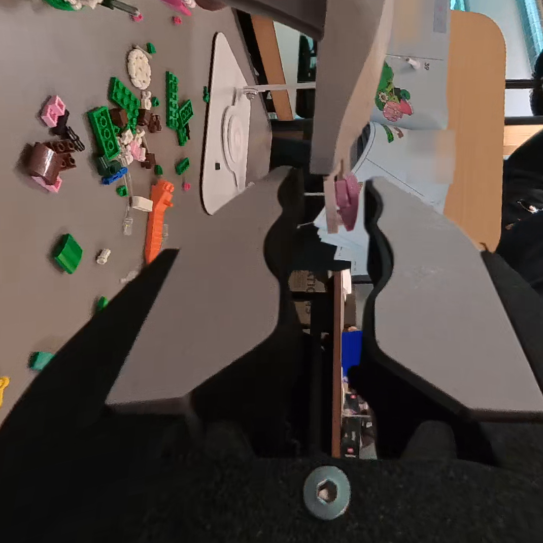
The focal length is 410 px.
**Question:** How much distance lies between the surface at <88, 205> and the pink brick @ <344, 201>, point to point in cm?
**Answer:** ~20.3 centimeters

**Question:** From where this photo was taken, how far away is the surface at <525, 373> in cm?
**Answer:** ~6.5 centimeters

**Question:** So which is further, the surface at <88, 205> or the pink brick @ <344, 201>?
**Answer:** the surface at <88, 205>

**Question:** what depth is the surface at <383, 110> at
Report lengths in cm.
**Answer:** ~46.7 centimeters

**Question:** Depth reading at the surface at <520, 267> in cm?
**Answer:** ~74.5 centimeters

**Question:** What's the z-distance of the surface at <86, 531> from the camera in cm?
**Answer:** ~5.4 centimeters

